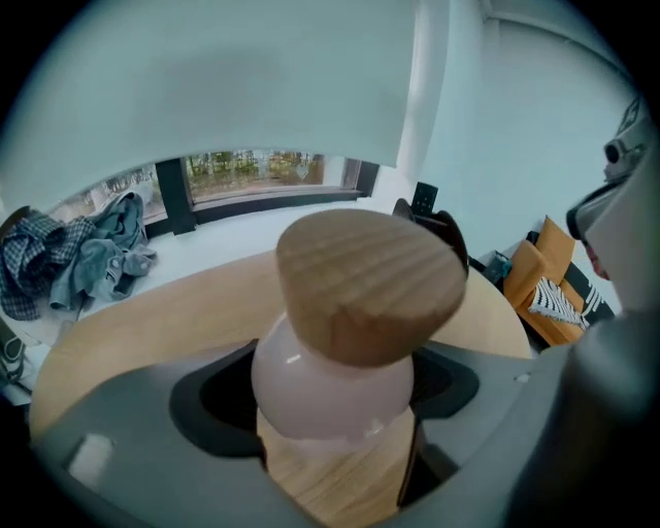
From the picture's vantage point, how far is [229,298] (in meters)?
0.20

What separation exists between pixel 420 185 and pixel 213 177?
0.76 meters

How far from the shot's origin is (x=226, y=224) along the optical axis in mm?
478

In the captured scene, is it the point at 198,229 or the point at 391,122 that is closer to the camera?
the point at 198,229

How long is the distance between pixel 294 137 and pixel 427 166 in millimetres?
608

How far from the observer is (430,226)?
24.0 centimetres

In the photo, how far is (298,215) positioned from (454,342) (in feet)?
2.02

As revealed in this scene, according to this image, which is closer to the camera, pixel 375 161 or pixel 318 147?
pixel 318 147

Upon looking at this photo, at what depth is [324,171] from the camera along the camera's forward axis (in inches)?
34.51

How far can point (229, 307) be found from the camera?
0.18 metres

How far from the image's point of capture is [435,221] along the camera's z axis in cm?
24.0

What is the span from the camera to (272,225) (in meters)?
0.52

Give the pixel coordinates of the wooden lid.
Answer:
(370, 281)

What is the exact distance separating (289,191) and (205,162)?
39.4 centimetres

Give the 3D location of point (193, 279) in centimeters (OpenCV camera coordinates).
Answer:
(-22.5, 2.9, 20.9)

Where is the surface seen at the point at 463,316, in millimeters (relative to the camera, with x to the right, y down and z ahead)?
(236, 95, 217)

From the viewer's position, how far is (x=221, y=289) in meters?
0.20

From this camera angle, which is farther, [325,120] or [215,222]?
[215,222]
